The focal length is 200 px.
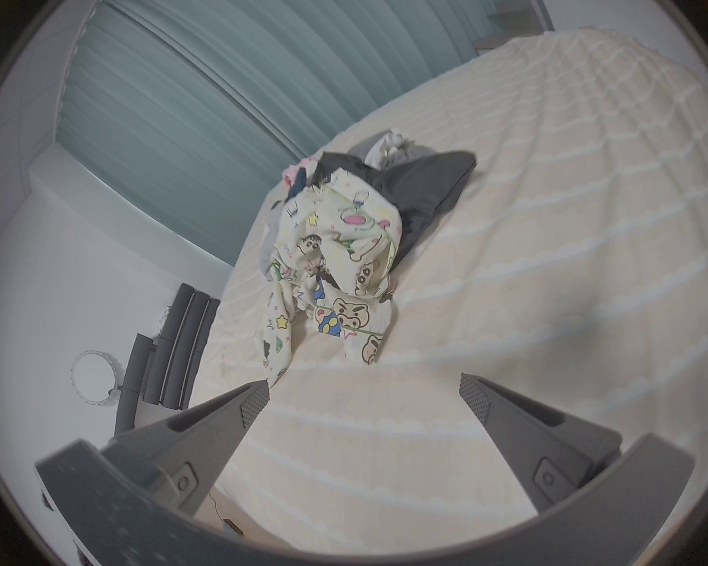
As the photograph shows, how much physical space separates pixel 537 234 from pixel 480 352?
0.151 meters

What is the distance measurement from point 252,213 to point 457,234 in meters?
1.952

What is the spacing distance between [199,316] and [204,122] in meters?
1.753

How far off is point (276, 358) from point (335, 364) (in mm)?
137

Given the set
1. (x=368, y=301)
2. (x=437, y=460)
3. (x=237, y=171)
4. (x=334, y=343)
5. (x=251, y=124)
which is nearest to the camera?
(x=437, y=460)

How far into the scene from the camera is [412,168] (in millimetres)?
290

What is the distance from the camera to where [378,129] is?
641 mm

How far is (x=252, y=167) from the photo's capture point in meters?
1.361

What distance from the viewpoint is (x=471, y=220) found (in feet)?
0.801

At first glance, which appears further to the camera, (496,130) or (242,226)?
(242,226)

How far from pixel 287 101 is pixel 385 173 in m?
1.255

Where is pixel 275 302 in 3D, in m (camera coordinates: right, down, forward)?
(-0.135, 0.034, 0.339)

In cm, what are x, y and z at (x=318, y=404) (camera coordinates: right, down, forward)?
(-5.0, 17.1, 26.3)

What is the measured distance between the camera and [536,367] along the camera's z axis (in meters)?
0.135

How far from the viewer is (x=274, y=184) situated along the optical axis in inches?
59.36

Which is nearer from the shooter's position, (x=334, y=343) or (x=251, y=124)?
(x=334, y=343)

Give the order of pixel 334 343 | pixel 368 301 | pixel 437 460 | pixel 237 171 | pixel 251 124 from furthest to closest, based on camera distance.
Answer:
pixel 237 171
pixel 251 124
pixel 334 343
pixel 368 301
pixel 437 460

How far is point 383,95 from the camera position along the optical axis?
97.8 centimetres

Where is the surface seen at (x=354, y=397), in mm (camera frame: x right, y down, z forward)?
(0, 143, 238)

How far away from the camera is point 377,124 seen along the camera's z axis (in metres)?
0.686

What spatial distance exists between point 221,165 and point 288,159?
57.1cm

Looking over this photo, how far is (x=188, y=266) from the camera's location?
1834 mm
